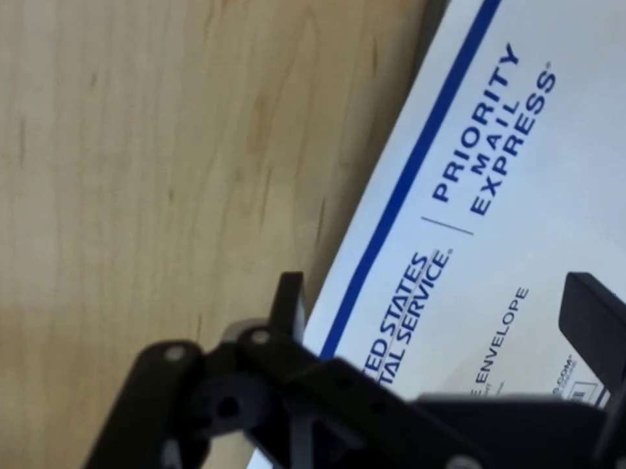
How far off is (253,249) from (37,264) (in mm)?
70

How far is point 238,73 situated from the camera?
15.7 cm

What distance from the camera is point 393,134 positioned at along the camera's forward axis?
0.162 meters

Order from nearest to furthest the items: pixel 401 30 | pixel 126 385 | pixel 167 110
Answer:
pixel 126 385
pixel 167 110
pixel 401 30

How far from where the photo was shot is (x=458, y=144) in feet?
0.566

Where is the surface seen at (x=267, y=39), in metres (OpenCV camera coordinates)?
(-0.015, -0.063, 0.156)

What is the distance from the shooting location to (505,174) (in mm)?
187

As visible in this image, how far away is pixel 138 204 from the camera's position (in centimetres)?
16.0

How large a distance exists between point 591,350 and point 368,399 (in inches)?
3.48

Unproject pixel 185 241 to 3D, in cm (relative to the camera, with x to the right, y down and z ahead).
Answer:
(-4.5, 0.2, 17.1)

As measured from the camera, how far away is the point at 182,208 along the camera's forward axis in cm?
16.6

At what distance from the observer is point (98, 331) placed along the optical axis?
171 mm

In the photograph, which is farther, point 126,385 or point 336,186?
point 336,186

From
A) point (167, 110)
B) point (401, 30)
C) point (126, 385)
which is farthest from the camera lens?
point (401, 30)

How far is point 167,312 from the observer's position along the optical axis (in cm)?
17.8

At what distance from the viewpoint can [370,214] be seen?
0.562 ft

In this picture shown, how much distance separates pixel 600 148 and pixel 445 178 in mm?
84

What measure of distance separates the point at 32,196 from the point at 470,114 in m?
0.145

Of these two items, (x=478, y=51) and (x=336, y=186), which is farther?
(x=336, y=186)

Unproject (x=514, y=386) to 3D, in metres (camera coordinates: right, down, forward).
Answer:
(0.107, 0.081, 0.247)

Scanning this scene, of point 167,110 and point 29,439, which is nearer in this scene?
point 167,110

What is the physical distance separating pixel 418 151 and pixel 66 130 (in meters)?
0.112
